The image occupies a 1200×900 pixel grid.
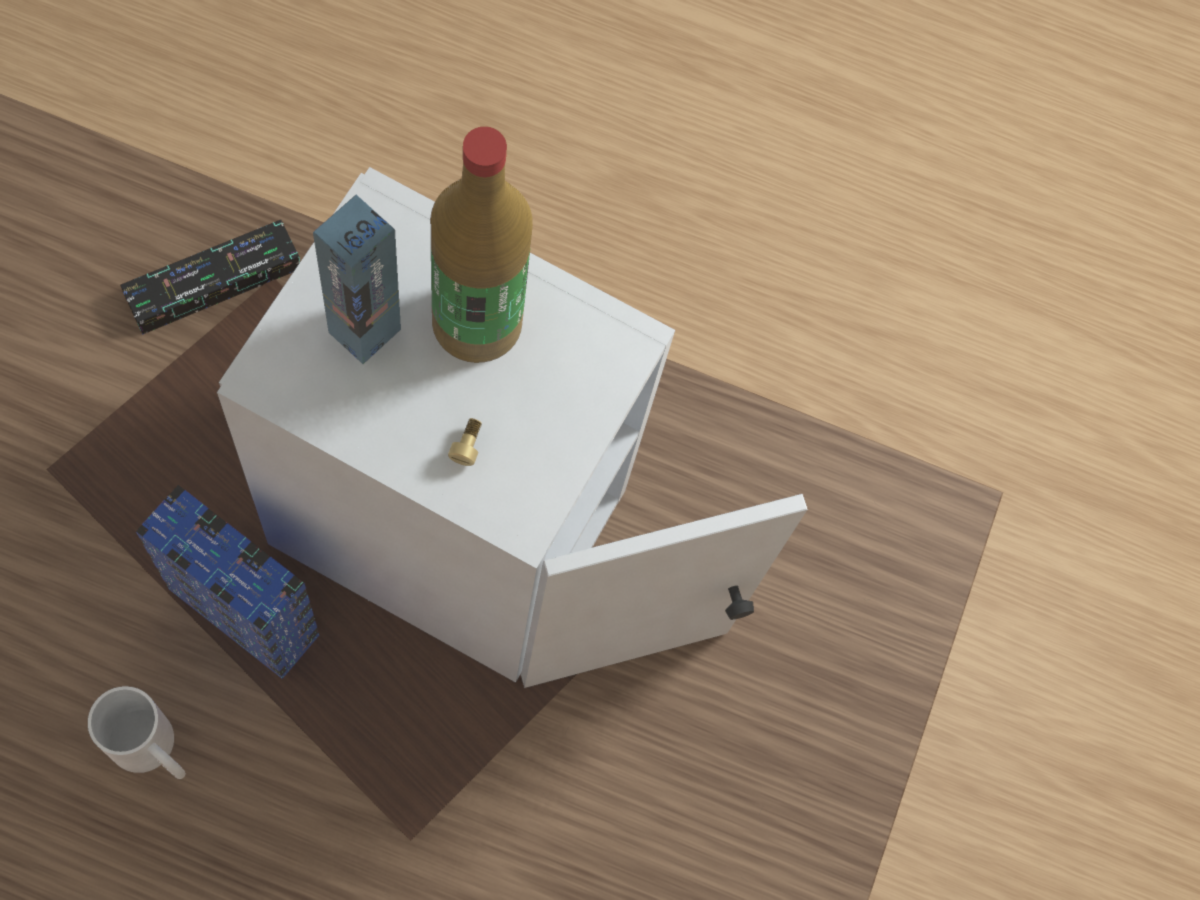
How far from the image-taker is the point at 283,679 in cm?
183.1

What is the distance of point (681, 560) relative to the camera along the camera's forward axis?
1.509 m

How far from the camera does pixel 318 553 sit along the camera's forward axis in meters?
1.792

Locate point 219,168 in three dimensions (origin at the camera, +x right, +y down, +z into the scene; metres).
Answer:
(-0.618, -0.457, 2.894)

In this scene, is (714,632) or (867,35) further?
(867,35)

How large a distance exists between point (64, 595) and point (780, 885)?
31.20 inches

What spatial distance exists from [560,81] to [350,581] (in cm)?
140.3

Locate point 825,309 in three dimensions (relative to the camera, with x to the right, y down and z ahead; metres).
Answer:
(0.367, -0.229, 2.900)

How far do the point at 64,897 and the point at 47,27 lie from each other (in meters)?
1.704

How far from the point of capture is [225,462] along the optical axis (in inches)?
74.87

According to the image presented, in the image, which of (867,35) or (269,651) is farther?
(867,35)

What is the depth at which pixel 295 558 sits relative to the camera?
1.870 metres

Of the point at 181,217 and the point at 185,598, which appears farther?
the point at 181,217

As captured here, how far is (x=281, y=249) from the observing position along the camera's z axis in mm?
1952

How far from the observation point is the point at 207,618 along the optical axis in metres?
1.836

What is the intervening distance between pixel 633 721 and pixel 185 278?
0.678m

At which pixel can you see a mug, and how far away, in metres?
(129, 728), 1.800 metres

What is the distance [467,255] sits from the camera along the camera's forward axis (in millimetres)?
1301
